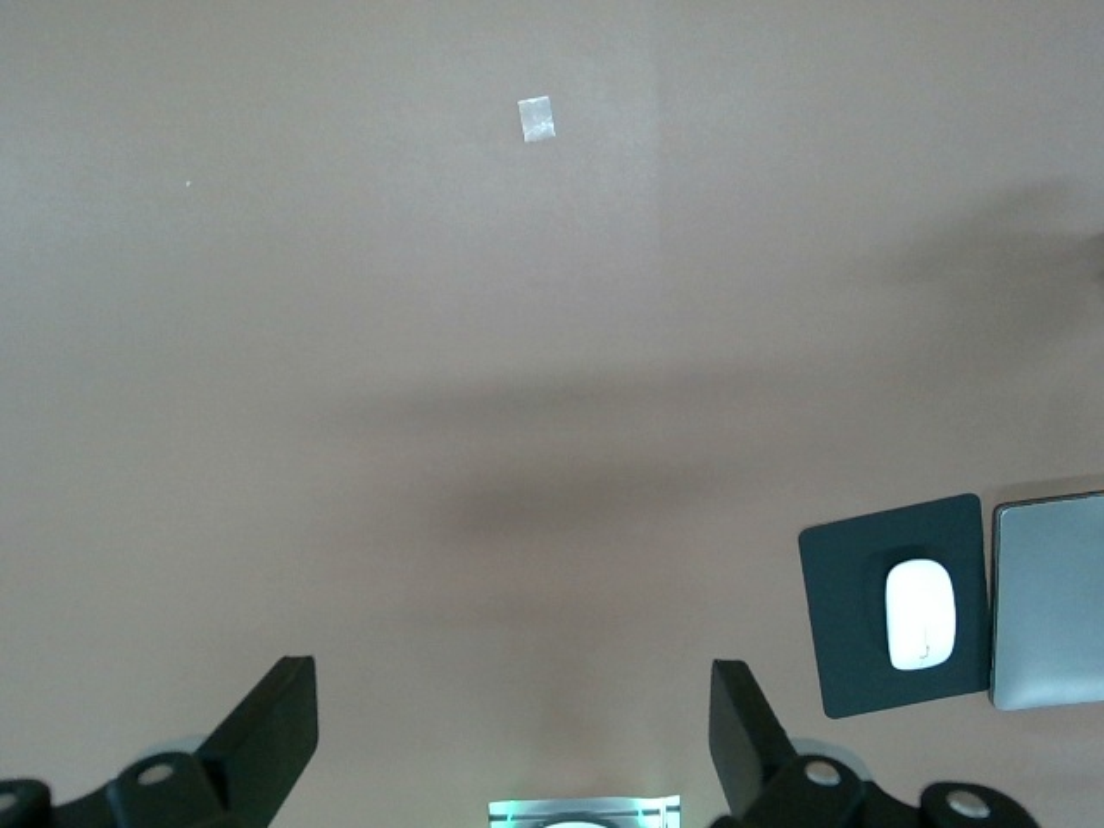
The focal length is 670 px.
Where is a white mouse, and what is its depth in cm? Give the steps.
Pixel: (918, 585)
Opposite edges: (887, 614), (954, 614)
Apparent size = 954 - 887 = 67 px
Real size ≈ 5.9 cm
Depth = focal length * real size / apparent size = 670 * 5.9 / 67 = 59.0 cm
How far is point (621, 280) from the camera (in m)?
0.54
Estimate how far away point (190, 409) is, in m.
0.57
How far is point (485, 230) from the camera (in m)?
0.53
